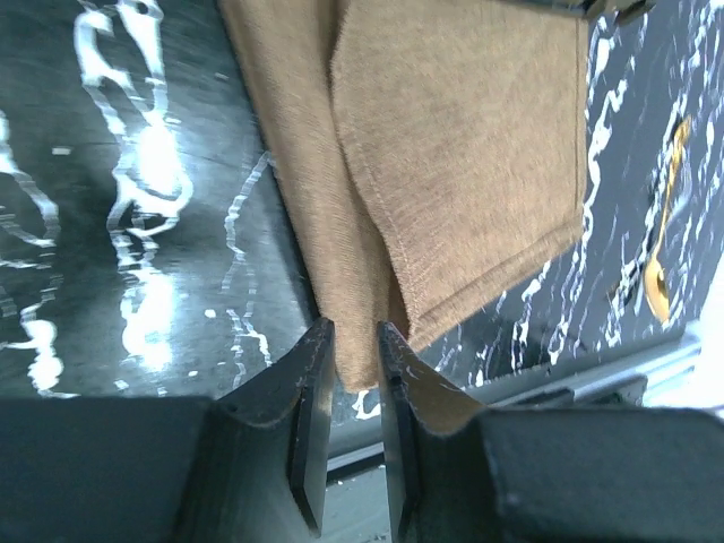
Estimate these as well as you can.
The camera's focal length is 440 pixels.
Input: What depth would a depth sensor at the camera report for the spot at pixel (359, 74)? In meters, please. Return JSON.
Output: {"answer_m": 0.197}
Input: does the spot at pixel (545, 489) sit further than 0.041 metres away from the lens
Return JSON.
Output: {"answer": false}
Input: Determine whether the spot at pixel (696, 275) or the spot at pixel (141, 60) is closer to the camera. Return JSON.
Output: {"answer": "spot at pixel (141, 60)"}
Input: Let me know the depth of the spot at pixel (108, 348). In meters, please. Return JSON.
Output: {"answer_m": 0.179}
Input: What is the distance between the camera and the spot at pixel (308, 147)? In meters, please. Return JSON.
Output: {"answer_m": 0.190}
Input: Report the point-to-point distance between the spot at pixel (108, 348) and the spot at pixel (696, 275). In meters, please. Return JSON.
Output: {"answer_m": 0.662}
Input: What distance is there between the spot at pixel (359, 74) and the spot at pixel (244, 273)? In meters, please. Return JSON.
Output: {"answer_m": 0.104}
